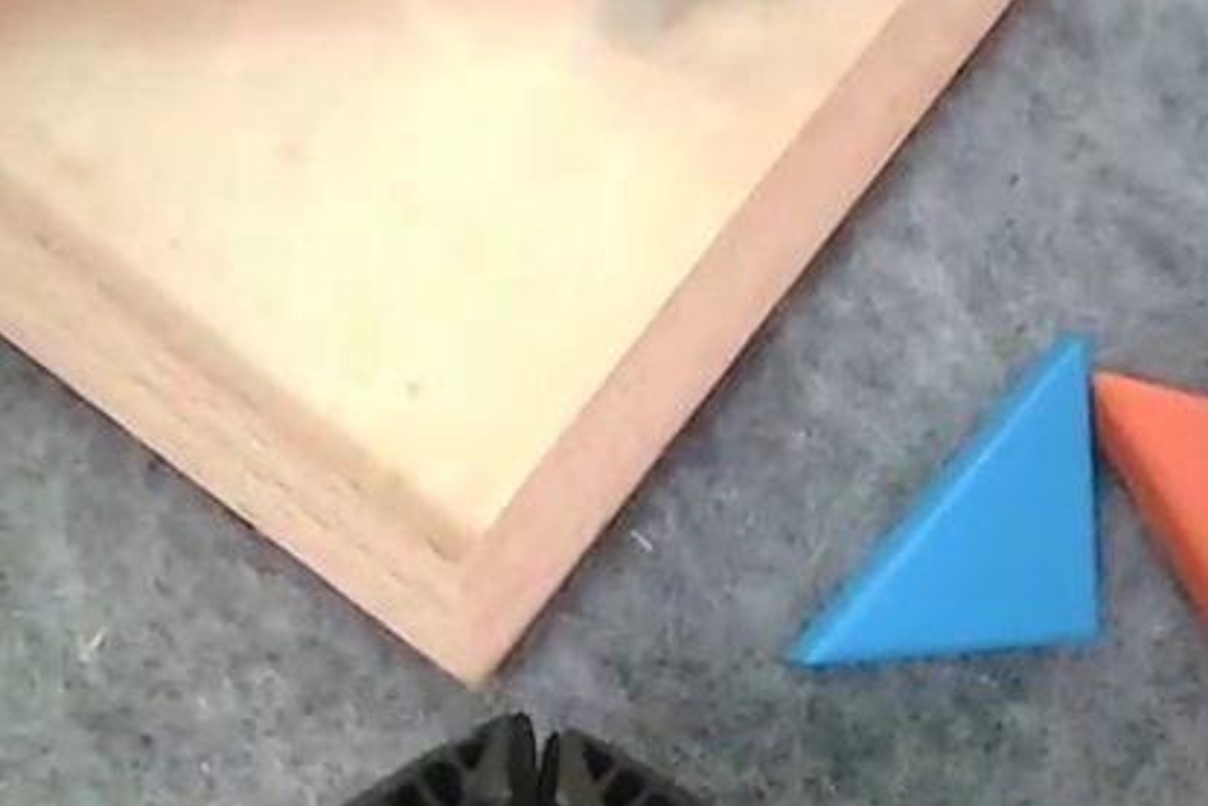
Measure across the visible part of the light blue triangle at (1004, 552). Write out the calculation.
Physical size ≈ 2.4 cm
Edges: (930, 489), (1096, 631)
Apparent size = √((1096 − 930)² + (631 − 489)²) = 218 px
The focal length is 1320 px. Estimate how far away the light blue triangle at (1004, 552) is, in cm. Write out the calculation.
Distance = focal length × physical size / apparent size = 1320 × 2.4 / 218 = 14.5 cm
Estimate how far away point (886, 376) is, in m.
0.157
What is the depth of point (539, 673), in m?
0.151
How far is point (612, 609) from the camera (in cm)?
15.2
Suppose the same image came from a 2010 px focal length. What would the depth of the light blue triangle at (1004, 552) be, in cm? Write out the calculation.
Distance = focal length × physical size / apparent size = 2010 × 2.4 / 218 = 22.1 cm
